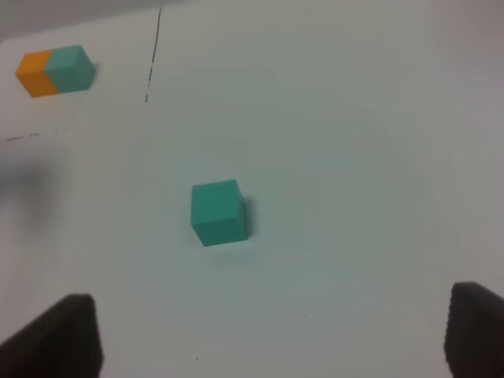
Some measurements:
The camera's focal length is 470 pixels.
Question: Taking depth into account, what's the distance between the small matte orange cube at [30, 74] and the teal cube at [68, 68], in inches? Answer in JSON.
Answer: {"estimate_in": 2}

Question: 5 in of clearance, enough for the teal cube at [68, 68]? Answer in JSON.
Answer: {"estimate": true}

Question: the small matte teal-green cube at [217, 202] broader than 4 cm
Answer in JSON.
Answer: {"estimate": true}

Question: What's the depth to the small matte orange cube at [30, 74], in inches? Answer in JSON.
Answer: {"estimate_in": 23}

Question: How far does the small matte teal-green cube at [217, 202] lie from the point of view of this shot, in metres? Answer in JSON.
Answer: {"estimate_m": 0.41}

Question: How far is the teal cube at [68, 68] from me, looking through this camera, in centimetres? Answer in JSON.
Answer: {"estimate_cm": 58}

